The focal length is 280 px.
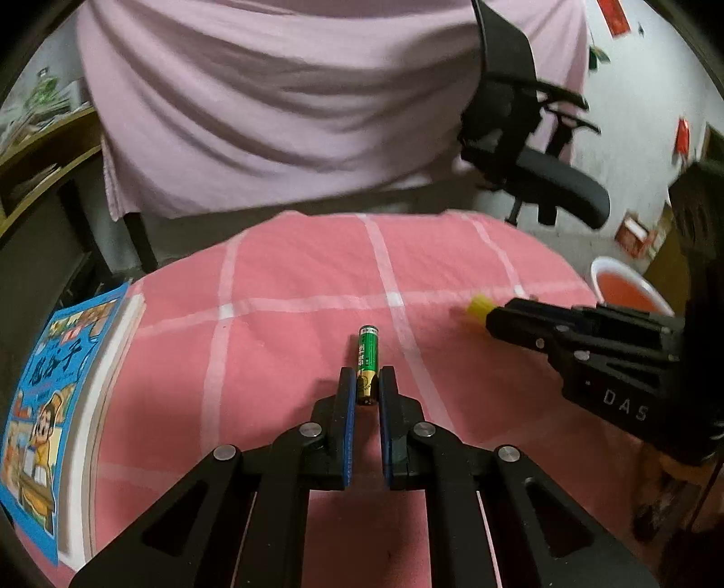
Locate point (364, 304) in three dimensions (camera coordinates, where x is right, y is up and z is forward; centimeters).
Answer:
(0.1, 0.1, 16.4)

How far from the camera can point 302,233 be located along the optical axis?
0.650 feet

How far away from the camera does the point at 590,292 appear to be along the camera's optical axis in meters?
0.206

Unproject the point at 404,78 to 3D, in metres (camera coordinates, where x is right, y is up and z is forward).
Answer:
(0.122, 0.685, 0.622)

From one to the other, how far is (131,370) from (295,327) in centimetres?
10.7

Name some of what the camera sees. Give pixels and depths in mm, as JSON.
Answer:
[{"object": "black office chair", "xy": [534, 149], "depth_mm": 701}, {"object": "pink checked cloth", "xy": [317, 281], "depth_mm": 170}, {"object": "green battery", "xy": [368, 358], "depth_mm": 129}, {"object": "hanging pale pink sheet", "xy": [281, 100], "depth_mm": 597}]

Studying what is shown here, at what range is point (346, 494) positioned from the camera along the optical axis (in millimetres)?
89

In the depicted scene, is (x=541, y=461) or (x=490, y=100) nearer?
(x=541, y=461)

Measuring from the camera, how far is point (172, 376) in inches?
4.64

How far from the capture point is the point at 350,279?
0.569 ft

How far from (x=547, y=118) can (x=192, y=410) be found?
130.6 centimetres

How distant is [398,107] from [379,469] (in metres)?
0.923

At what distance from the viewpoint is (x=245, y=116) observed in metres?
0.594

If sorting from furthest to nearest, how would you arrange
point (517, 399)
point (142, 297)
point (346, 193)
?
point (346, 193) > point (142, 297) > point (517, 399)

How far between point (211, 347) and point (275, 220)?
12.5cm

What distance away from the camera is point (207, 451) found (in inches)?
3.67

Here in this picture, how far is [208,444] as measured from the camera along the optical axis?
0.095 m

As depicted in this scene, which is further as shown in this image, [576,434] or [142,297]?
[142,297]
